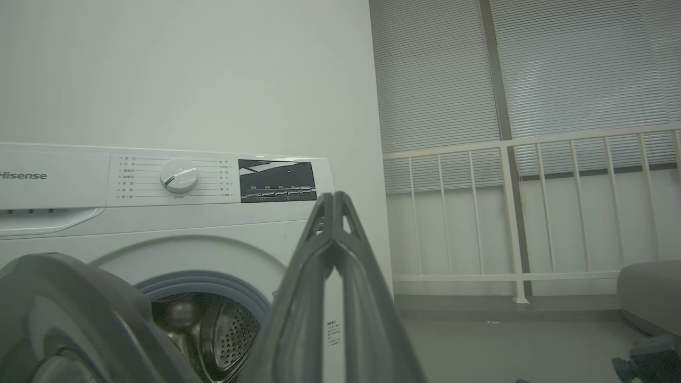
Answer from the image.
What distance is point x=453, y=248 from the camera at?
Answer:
1.45 m
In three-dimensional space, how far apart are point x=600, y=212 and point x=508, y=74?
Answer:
0.86 m
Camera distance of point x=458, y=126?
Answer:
1.46 m
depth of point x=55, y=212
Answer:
0.35 m
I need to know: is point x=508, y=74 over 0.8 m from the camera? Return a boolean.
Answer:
true
